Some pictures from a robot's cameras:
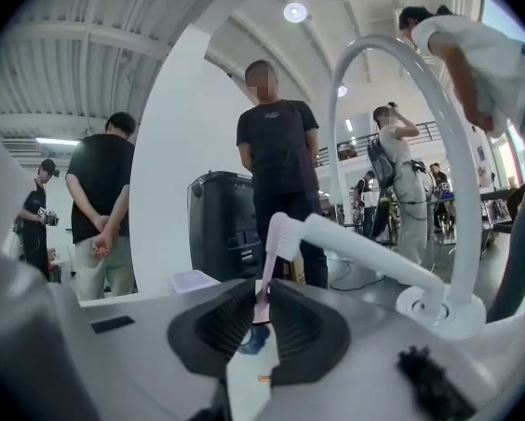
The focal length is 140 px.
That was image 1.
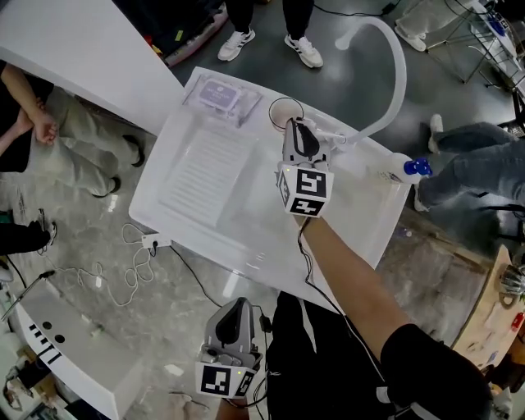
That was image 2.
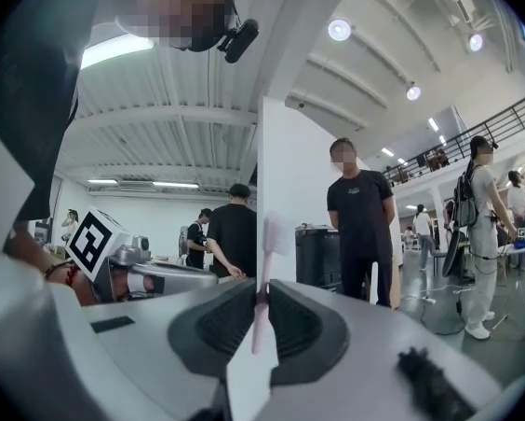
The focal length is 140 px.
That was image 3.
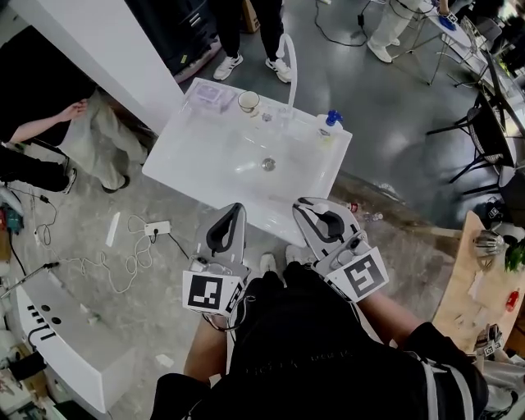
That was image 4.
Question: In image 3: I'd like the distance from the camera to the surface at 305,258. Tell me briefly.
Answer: Estimated at 125.1 centimetres.

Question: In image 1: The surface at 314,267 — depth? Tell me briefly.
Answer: Maybe 70.8 centimetres.

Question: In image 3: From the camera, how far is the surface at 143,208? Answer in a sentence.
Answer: Its depth is about 365.7 centimetres.

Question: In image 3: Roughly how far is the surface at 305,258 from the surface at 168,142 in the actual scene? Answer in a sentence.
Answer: That's roughly 288.1 centimetres.

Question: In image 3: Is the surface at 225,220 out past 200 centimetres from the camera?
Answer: no

